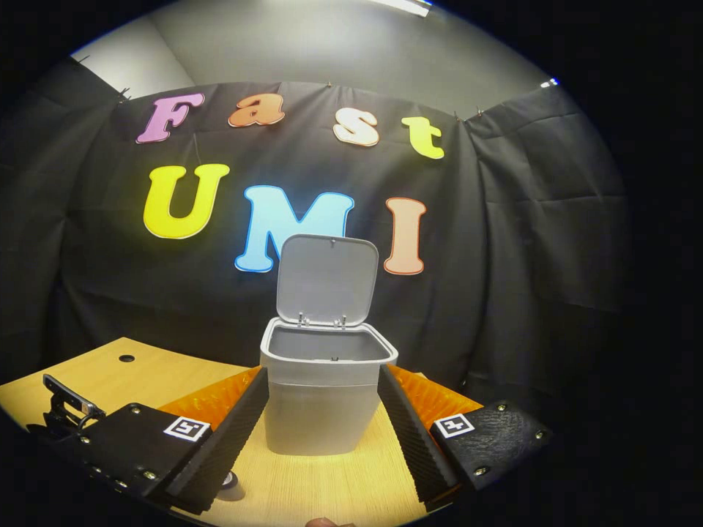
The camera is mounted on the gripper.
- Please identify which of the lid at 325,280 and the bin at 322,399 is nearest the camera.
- The bin.
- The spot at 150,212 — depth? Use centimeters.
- 54.5 centimeters.
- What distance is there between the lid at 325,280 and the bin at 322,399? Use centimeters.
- 24.8 centimeters.
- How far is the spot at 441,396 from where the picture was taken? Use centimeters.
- 10.1 centimeters.
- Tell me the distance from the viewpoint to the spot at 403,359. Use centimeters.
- 79.1 centimeters.
